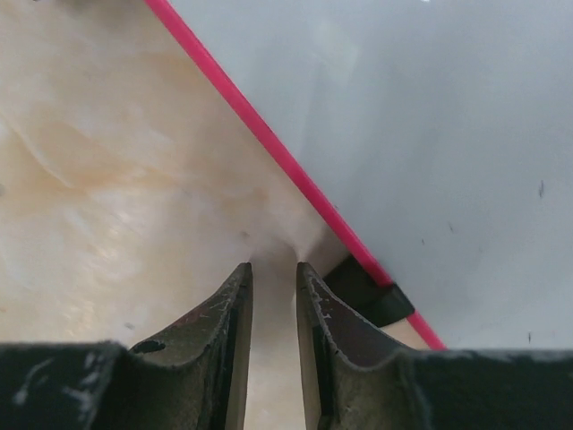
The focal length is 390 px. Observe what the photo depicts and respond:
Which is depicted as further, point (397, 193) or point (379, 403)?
point (397, 193)

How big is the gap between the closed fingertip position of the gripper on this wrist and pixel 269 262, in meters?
0.006

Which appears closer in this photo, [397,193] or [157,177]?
[157,177]

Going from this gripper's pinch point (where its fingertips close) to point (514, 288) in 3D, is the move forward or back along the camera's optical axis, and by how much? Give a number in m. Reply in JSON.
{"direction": "forward", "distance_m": 0.028}

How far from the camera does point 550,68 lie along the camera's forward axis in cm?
16.6

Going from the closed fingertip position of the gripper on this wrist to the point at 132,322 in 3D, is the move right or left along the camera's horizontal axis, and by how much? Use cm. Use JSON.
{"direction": "left", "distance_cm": 5.4}

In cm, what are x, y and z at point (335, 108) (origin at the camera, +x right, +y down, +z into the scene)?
(1.9, -4.2, 15.2)

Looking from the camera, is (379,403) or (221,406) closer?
(379,403)

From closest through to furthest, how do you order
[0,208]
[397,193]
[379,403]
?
[379,403]
[0,208]
[397,193]

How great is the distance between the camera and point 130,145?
138 mm

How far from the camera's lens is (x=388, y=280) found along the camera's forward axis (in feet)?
0.54

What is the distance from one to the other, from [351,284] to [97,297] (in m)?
0.10

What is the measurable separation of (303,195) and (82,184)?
80 mm

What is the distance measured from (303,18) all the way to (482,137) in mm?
89

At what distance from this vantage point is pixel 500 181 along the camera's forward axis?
168mm

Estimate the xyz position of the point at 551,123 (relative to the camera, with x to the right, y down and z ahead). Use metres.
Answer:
(0.116, -0.040, 0.168)

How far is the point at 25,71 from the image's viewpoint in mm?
128

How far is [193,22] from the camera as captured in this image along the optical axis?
0.452 ft

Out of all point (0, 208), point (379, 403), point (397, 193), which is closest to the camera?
point (379, 403)

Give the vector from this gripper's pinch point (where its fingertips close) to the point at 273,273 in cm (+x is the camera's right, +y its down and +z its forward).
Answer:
(-0.1, 0.2, 0.6)

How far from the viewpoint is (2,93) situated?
0.13 meters

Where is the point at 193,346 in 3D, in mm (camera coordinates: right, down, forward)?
(-17, 24, 71)

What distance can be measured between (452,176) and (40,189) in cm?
15.9

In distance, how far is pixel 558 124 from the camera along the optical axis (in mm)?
169

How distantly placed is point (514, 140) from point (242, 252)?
4.96 inches

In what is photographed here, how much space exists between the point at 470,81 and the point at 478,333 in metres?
0.11

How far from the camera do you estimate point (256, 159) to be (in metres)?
0.15
